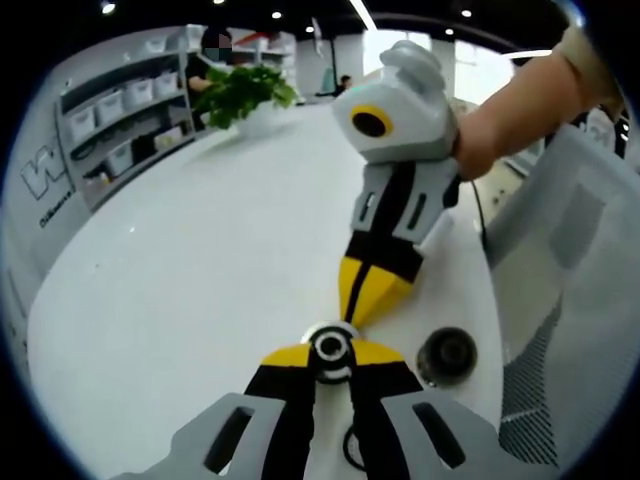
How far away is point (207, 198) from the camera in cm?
33.0

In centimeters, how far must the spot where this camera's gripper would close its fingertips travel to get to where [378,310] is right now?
3.8

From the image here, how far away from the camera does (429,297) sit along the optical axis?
16.0cm

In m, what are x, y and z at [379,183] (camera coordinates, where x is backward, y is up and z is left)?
(-0.158, 0.048, -0.040)

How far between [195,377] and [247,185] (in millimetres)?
311

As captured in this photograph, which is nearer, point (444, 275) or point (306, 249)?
point (444, 275)

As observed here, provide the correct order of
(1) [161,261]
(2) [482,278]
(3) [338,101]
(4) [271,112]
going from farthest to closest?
(4) [271,112] → (1) [161,261] → (2) [482,278] → (3) [338,101]

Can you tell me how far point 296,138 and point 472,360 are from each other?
0.637 meters

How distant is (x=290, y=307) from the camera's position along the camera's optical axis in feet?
0.543

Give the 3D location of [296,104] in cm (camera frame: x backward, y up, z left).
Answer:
(-156.0, 123.5, 27.7)

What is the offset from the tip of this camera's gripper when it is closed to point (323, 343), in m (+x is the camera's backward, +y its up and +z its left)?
(0.001, 0.001, 0.006)

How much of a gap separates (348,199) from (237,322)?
203mm

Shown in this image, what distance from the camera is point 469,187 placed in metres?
0.298

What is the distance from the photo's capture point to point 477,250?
0.633ft

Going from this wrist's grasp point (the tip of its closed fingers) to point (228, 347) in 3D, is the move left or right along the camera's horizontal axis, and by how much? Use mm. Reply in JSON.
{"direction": "left", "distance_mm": 81}

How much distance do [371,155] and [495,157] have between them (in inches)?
4.91

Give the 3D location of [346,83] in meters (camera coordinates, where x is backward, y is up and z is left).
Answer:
(-3.258, 3.143, -0.358)

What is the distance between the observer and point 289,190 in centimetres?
31.3

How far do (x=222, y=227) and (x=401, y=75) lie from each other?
25.9 cm

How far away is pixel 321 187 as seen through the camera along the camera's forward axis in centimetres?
31.1

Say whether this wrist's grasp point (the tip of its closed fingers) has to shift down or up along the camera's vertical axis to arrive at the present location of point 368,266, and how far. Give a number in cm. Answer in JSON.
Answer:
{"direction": "up", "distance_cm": 4.4}

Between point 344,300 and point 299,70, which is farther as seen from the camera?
point 299,70

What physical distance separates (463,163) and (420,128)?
61mm

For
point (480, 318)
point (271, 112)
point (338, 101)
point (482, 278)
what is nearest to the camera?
point (338, 101)

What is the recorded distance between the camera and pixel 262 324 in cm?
15.4

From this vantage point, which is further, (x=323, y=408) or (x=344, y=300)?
(x=344, y=300)

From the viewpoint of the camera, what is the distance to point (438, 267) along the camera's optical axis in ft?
0.599
